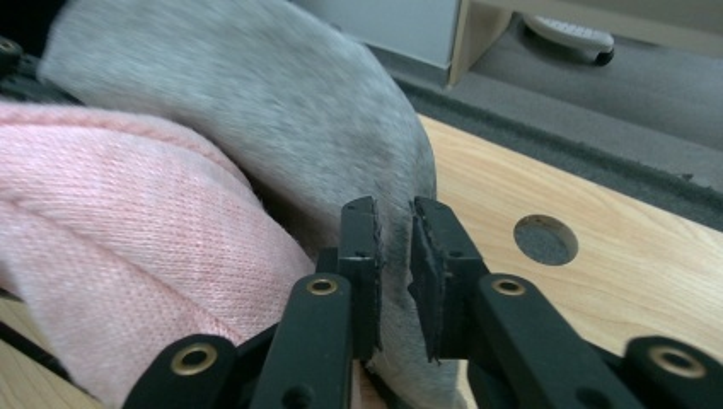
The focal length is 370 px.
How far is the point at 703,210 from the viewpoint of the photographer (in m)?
1.019

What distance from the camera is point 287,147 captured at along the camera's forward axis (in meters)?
0.110

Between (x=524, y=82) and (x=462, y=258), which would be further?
(x=524, y=82)

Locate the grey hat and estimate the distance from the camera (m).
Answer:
(282, 109), 0.111 m

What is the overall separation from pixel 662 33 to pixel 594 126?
33.7cm

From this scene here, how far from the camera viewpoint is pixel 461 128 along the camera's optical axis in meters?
1.275

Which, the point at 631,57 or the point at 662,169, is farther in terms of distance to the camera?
the point at 631,57

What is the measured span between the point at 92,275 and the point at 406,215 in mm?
79

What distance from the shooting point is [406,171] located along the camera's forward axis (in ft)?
0.367

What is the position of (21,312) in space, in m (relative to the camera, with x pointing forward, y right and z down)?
(0.273, -0.252, 0.081)

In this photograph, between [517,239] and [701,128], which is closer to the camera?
[517,239]

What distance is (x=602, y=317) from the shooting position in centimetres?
25.7

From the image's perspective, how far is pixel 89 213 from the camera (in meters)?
0.079

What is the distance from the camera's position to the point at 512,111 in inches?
51.78

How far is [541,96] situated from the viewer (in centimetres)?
136.2

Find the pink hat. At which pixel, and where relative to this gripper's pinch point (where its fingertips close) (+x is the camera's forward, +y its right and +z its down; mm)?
(128, 230), offset (-31, -60, -1)

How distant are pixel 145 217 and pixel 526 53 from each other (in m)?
1.758

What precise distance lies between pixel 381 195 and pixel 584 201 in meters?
0.283

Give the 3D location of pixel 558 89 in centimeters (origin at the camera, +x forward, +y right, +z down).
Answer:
(138.6, 74.3, -43.2)
